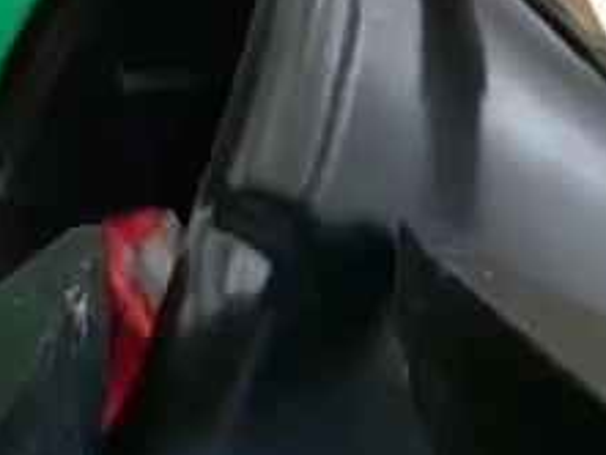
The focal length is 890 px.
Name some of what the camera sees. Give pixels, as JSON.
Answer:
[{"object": "red candy", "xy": [138, 280]}]

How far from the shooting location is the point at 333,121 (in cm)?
11.1

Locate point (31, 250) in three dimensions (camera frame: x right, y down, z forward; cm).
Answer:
(-7.5, 0.7, 24.1)

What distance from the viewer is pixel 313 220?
106 millimetres

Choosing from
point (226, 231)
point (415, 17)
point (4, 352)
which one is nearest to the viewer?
point (4, 352)

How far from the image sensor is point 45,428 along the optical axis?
0.242 ft

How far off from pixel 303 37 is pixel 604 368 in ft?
0.183

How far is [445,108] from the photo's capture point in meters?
0.126

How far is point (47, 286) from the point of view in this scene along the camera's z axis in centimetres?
8.4

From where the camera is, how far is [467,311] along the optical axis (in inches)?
3.54

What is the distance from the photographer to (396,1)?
126mm

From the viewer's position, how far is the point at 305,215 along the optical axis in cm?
10.6

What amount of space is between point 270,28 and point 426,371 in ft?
0.150

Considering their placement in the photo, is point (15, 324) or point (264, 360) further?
point (264, 360)

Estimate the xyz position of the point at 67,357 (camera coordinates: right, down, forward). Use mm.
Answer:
(-21, 12, 80)

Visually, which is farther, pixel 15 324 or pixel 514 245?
pixel 514 245

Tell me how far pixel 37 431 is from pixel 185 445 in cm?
3.7

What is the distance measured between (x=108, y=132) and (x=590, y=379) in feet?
0.639
